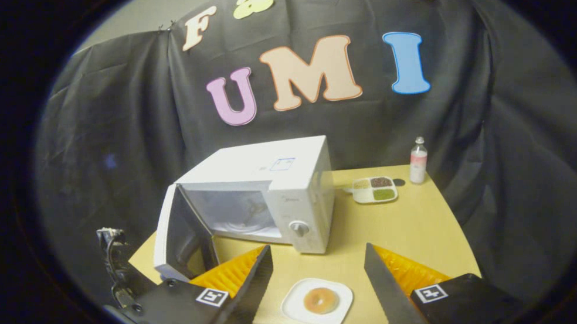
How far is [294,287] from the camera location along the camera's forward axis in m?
0.344

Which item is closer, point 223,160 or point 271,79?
point 223,160

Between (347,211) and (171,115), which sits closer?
(347,211)

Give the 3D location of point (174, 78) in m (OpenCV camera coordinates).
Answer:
(-0.609, -0.485, 0.739)

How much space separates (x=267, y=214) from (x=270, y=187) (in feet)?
0.860

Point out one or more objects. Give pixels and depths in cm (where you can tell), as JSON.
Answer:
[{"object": "white plate", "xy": [299, 311]}, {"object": "wood table", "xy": [410, 230], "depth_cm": 39.9}]

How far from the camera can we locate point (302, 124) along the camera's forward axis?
767 mm

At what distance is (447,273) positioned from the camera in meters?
0.228

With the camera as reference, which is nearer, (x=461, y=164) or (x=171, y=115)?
(x=461, y=164)

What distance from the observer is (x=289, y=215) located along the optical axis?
378 millimetres

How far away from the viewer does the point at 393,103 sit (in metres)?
0.608

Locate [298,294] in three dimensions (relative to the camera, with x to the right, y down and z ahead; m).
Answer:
(0.007, 0.340, 0.323)

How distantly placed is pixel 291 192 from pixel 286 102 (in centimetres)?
52.0

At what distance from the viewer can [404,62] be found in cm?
50.4

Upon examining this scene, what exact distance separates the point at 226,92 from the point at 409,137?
83.2 centimetres

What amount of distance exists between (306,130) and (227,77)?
1.520 ft

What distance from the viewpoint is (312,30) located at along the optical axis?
21.70 inches

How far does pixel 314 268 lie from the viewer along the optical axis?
395 mm
